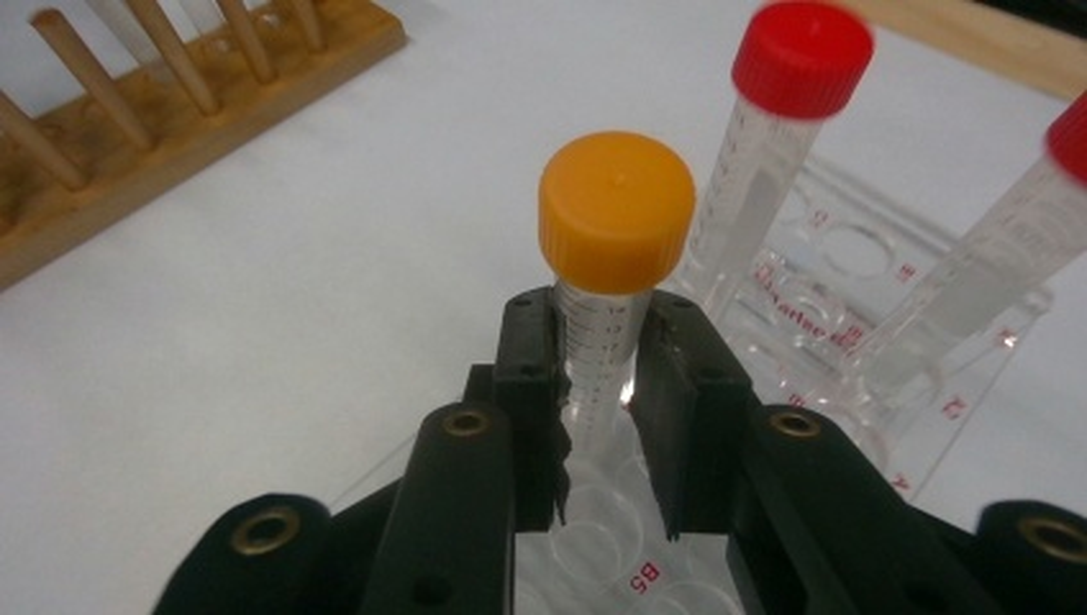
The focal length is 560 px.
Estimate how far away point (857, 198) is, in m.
0.238
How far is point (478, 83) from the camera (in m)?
0.281
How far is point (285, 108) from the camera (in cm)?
26.5
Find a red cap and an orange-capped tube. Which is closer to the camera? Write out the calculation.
Red cap: pixel (806, 47), depth ~ 8.9 cm
Orange-capped tube: pixel (616, 185), depth ~ 6.0 cm
Compare the depths: 6.0 < 8.9
Answer: orange-capped tube
